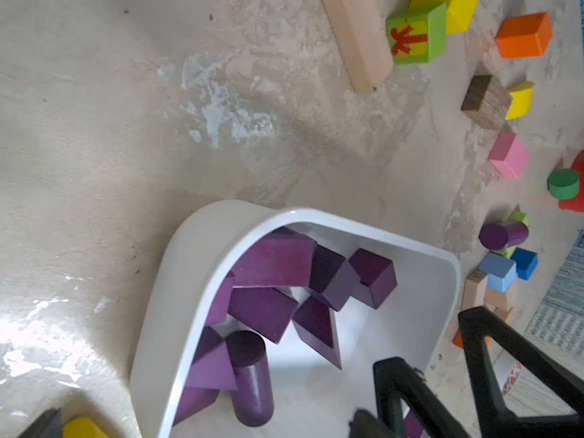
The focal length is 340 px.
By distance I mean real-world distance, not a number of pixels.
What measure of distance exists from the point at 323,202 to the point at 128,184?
0.147m

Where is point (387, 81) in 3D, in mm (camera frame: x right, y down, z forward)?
(65, -94, 274)

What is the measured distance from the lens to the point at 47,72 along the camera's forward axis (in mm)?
121

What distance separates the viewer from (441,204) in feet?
1.273

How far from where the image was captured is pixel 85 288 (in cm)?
15.1

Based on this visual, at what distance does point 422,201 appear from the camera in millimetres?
359

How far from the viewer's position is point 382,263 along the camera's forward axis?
0.942 feet

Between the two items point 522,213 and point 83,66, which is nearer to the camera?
point 83,66

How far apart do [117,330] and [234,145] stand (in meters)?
0.120

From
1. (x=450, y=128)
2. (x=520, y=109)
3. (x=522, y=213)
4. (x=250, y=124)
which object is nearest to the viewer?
(x=250, y=124)

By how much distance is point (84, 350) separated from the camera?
0.158 m

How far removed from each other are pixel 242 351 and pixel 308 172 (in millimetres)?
122

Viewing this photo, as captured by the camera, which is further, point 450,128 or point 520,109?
point 520,109

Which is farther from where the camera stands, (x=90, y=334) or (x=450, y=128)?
(x=450, y=128)

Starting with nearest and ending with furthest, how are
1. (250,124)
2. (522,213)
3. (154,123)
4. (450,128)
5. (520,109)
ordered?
(154,123)
(250,124)
(450,128)
(520,109)
(522,213)

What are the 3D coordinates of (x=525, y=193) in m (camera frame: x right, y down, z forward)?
(0.297, -0.029, 0.541)

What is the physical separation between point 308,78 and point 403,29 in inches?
3.04

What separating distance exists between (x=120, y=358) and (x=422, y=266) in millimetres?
236

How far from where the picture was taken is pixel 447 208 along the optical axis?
399 millimetres

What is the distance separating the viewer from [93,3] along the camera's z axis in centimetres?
12.8

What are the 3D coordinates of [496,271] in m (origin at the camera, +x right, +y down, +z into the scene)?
(0.248, 0.065, 0.502)

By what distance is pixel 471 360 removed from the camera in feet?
0.746

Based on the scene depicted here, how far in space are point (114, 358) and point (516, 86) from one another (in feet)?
1.468
